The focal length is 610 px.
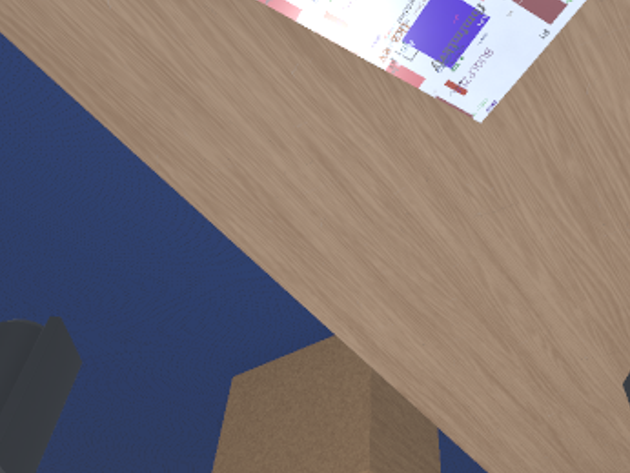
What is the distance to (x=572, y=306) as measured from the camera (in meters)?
0.546

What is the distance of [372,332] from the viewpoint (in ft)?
1.951

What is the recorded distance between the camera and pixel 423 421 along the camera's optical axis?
1911 millimetres

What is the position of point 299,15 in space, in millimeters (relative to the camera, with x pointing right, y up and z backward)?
(-9, 135, -362)

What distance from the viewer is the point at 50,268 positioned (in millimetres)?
1861

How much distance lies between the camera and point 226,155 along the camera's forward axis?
462mm

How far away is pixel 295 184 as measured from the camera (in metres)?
0.476

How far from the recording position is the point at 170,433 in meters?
2.487

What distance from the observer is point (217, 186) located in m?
0.484

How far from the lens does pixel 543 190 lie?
1.503 feet
